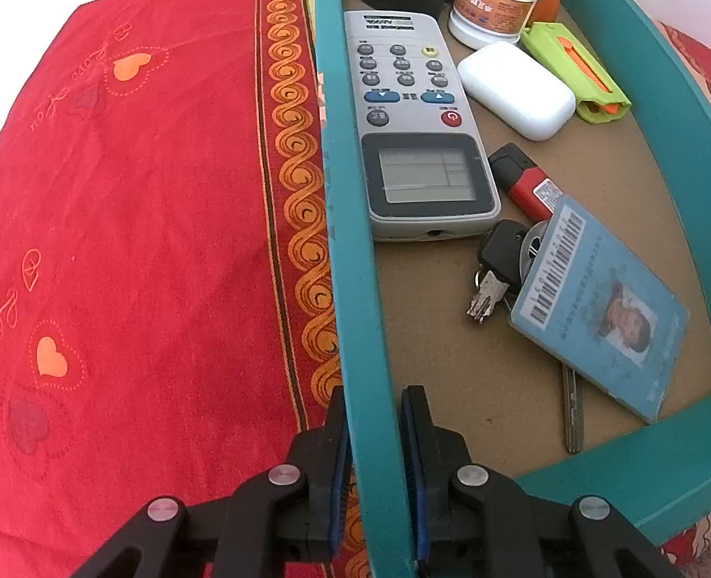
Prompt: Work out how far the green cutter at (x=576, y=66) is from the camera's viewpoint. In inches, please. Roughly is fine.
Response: 6 in or so.

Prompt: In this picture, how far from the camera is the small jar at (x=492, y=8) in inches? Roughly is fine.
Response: Its depth is about 6 in.

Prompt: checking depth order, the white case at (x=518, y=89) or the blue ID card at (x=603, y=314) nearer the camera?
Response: Going with the blue ID card.

